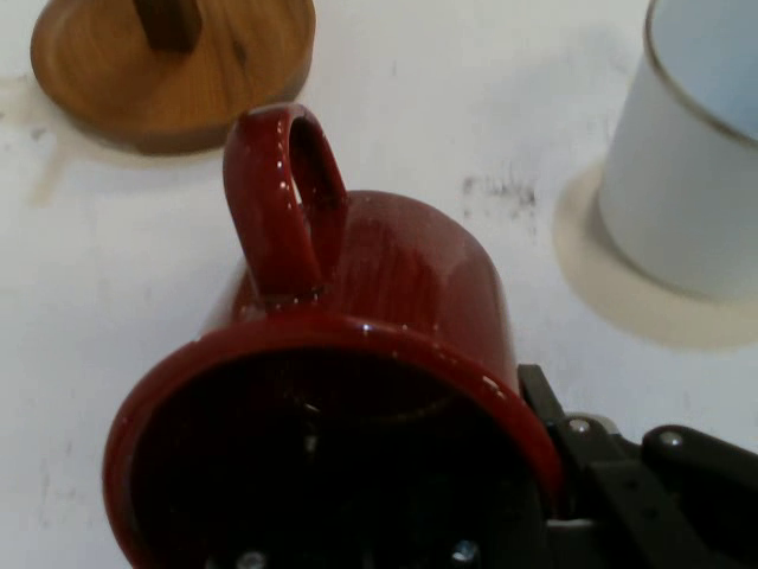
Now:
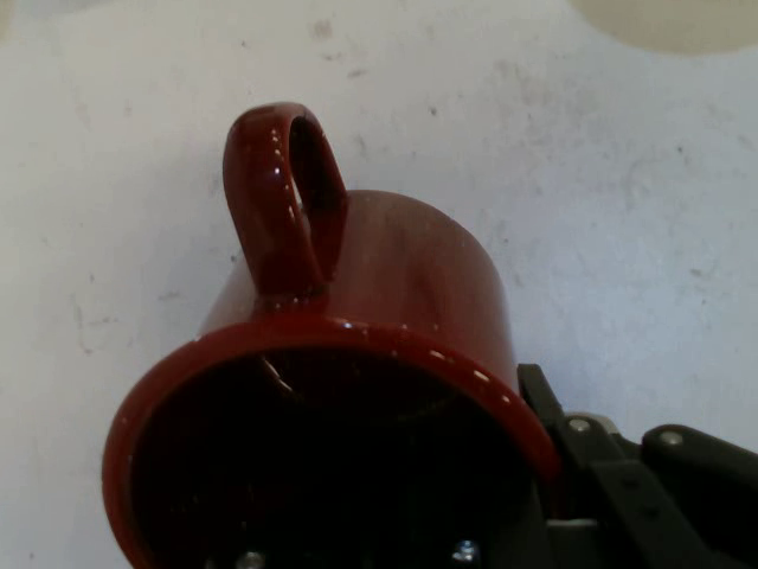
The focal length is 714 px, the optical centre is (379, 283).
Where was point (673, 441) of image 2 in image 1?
on the gripper
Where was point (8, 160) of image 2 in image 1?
[17, 317]
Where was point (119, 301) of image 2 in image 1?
[90, 480]
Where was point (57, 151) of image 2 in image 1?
[69, 317]
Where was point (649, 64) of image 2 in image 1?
[638, 346]
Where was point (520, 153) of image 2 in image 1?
hidden
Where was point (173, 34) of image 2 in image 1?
[208, 233]
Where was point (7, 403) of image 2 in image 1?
out of view
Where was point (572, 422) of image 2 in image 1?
on the gripper
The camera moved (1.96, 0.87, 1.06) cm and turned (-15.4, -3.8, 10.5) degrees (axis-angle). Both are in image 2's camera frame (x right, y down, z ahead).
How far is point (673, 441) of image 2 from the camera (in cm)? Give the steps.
Match in image 1: it moves with the camera, so can't triangulate
Depth by eye: about 13.0 cm
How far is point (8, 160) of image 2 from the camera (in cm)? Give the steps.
Match in image 1: (17, 317)
Lens distortion: small
Without the rotation = (17, 317) rotated by (15.4, 3.8, -10.5) degrees = (65, 186)
Parallax in x = 65 - 8 = 57 px
Pixels from centre = 65 - 379 = -314 px
Depth = (focal length * move right - pixels from centre * move ahead) / parallax = (714 * 1.96 - (-314) * 1.06) / 57 = (1399.44 - (-332.84)) / 57 = 1732.28 / 57 = 30.4 cm
